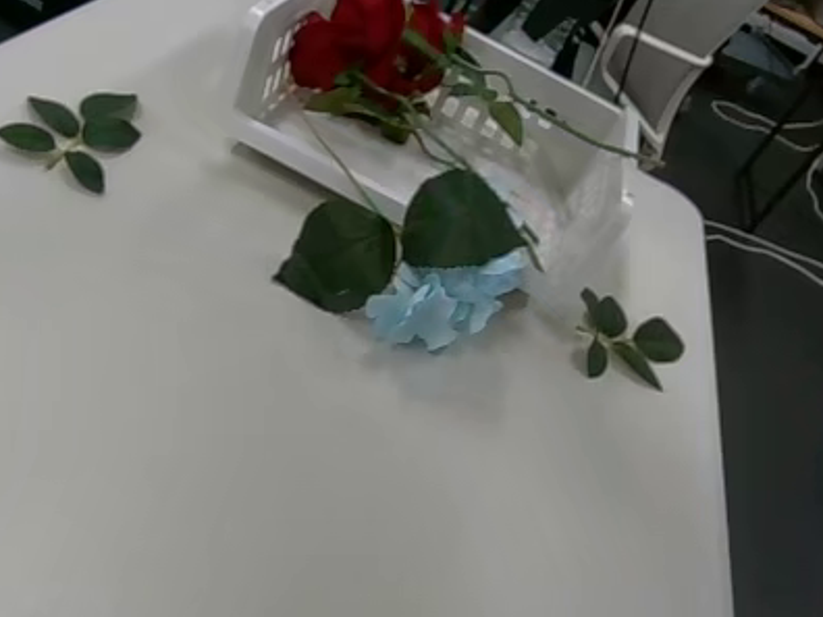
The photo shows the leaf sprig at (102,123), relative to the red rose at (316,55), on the left.
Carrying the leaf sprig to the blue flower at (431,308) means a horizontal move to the right in the frame.
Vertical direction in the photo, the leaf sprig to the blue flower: down.
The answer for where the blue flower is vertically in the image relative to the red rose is down.
